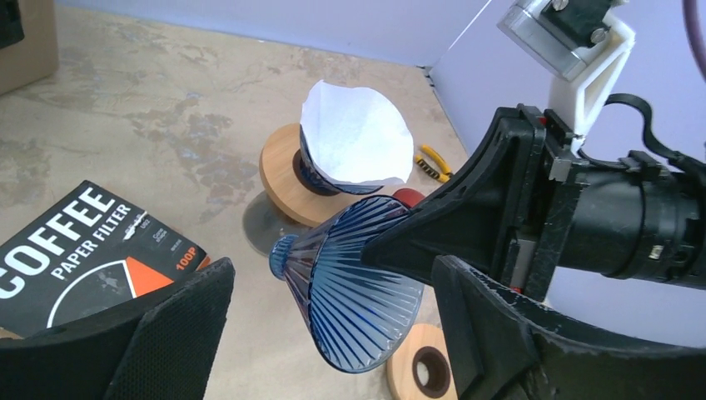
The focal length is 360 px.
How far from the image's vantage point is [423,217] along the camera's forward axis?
0.638 feet

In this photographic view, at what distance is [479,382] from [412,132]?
0.65m

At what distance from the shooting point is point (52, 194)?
356mm

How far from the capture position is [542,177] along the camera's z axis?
164 millimetres

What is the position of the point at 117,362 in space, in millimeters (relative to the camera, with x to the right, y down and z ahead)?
(-48, 32, 71)

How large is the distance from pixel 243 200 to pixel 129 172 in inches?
5.15

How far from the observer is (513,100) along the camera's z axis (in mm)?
754

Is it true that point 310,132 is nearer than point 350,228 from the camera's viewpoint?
No

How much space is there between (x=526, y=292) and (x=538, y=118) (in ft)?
0.28

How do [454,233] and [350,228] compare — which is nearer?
[454,233]

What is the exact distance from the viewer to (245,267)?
421mm

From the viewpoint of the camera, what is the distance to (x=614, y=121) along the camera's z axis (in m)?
0.61

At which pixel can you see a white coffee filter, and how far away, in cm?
(354,133), 30.4 cm

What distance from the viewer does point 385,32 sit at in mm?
750

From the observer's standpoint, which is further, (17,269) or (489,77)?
(489,77)

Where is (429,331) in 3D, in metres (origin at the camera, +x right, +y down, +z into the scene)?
(0.094, 0.171, 0.478)

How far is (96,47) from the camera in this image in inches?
18.12

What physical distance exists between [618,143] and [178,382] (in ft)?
2.38
